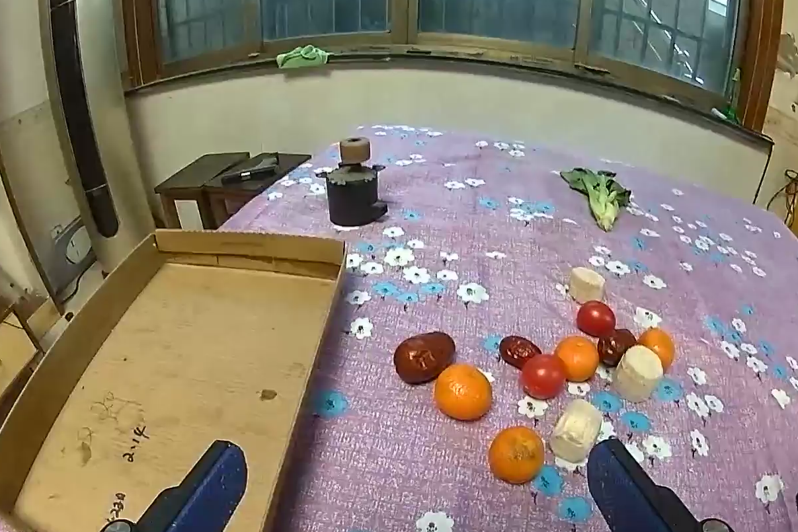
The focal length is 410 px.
<question>Give your best guess for how wide the orange seen at <463, 391> is.</question>
<answer>approx. 3.5 centimetres</answer>
<question>Estimate the true distance between the orange seen at <463, 391> and the shallow brown cardboard tray seen at <198, 340>.</question>
<answer>approx. 20.4 centimetres</answer>
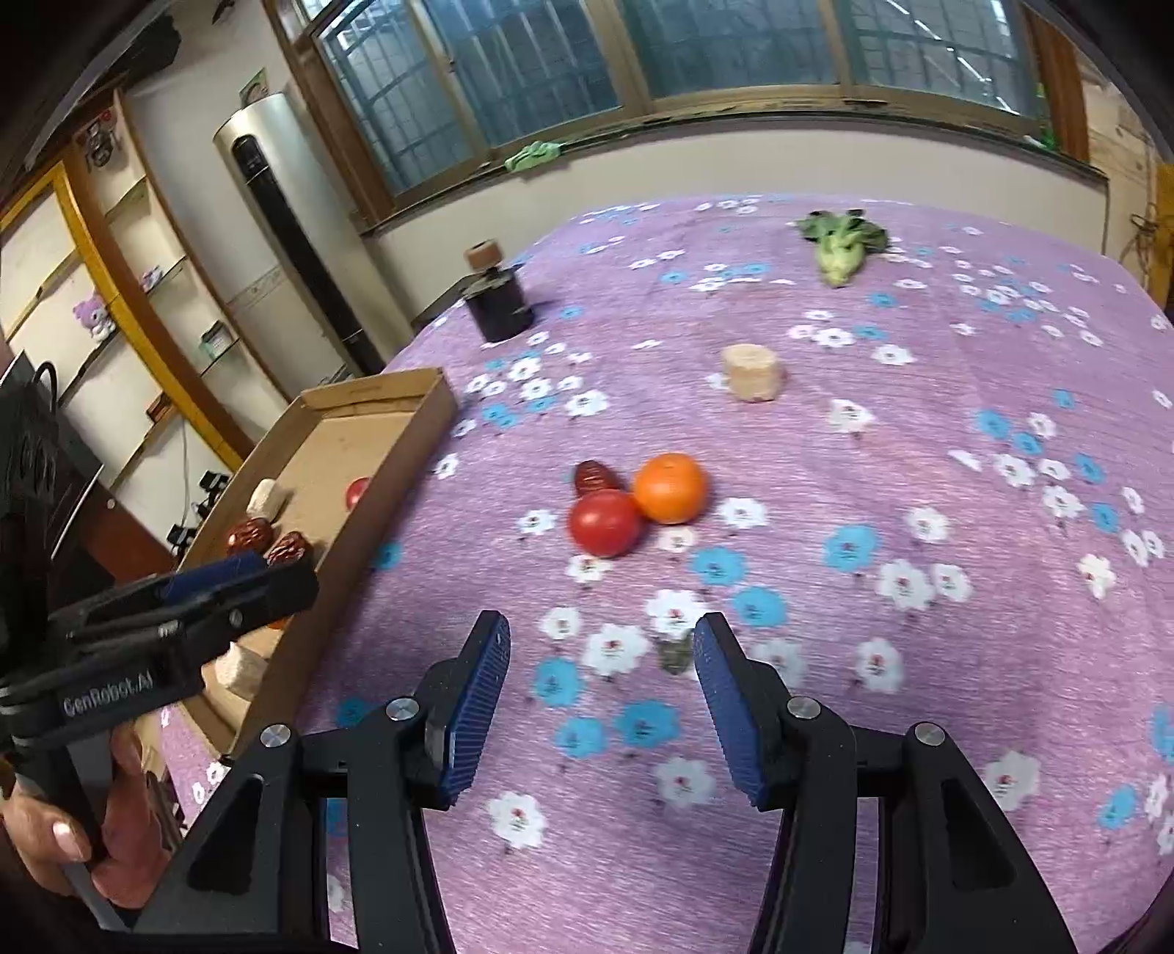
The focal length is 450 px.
<question>Give your best guess for how wide the tomato seen at <605, 521> is.</question>
<answer>approx. 3.2 centimetres</answer>
